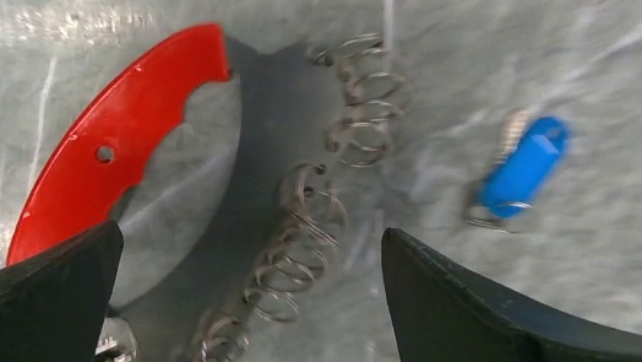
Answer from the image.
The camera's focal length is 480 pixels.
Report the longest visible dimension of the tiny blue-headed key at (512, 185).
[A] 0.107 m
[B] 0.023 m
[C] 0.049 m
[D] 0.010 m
C

